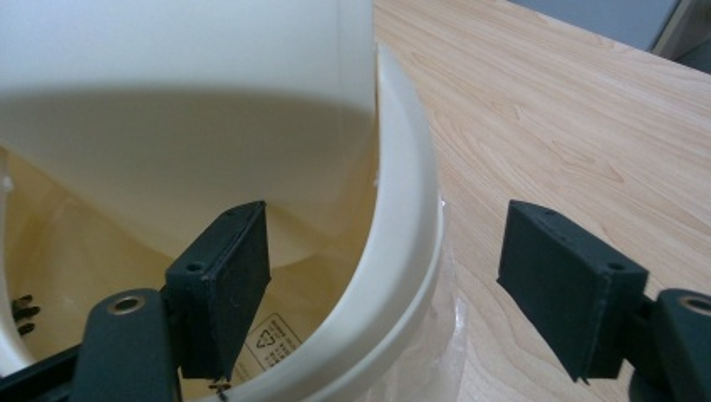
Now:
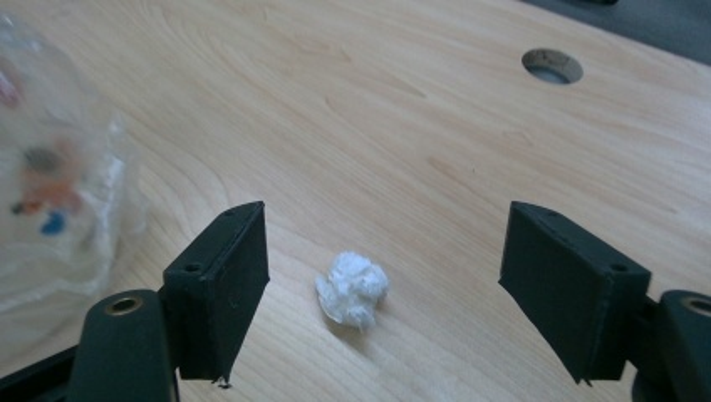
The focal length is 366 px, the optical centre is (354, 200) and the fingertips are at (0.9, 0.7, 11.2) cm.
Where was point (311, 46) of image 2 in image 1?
[572, 156]
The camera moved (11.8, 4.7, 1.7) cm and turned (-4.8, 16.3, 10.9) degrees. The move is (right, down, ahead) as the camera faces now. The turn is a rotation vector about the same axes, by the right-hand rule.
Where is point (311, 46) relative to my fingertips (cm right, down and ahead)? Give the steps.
Same point in image 1: (572, 156)
Lens distortion: small
Corrected for the turn = (572, 156) rotated by (4.8, -16.3, -10.9) degrees = (438, 104)
Shift in x = 438 - 311 = 127 px
Pixels from centre = 438 - 354 = 84 px
Depth = (focal length · move right - pixels from centre · move ahead) / shift = (366 · 11.8 - 84 · 1.7) / 127 = (4318.8 - 142.8) / 127 = 4176 / 127 = 32.9 cm
Right of the camera ≈ -4.0 cm
Down from the camera ≈ -14.0 cm
Offset = (right, down, depth) - fingertips = (-4.0, -14.0, 32.9) - (0.9, 0.7, 11.2) = (-4.9, -14.7, 21.7) cm
Between the fingers? no
